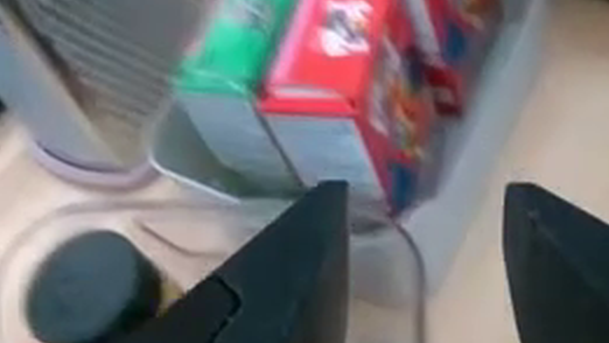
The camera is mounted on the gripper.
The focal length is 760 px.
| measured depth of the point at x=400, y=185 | 32.8 centimetres |
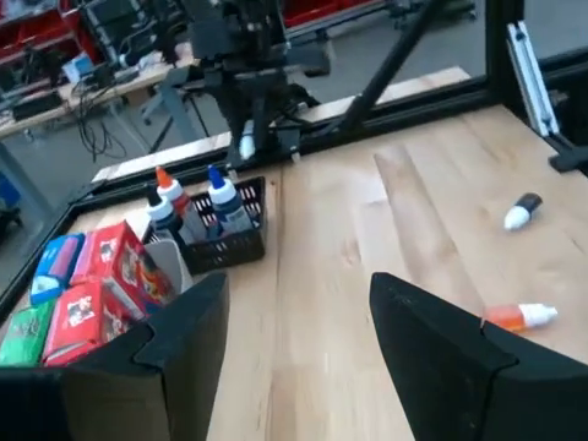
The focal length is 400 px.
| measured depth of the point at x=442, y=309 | 8.2 centimetres |
